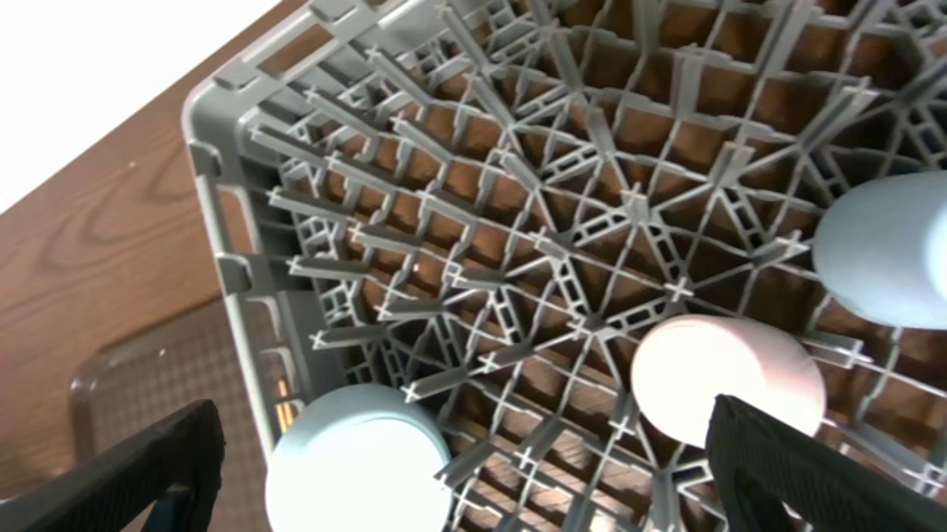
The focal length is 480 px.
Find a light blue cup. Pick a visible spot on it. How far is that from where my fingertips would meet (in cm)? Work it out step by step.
Where the fingertips would meet: at (468, 439), depth ≈ 9.5 cm
Light blue cup: at (888, 244), depth ≈ 20.1 cm
Ahead = object depth - fingertip depth = 20.1 - 9.5 = 10.6 cm
Right of the fingertips ≈ 17.8 cm
Down from the fingertips ≈ -4.3 cm
Straight-line distance = sqrt(ahead^2 + right^2 + down^2) = sqrt(10.6^2 + 17.8^2 + (-4.3)^2) = 21.2 cm
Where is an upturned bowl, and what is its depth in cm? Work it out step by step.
Position in the image: (357, 466)
Edge pixels: (270, 457), (449, 457)
Size in pixels = 449 - 270 = 179 px
Actual size ≈ 11.1 cm
Distance from the camera = focal length * actual size / size in pixels = 480 * 11.1 / 179 = 29.8 cm
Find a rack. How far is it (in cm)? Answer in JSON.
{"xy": [224, 222], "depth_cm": 34.7}
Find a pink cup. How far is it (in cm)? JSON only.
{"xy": [725, 376], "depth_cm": 20.8}
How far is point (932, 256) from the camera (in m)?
0.178
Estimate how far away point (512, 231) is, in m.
0.342
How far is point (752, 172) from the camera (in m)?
0.299
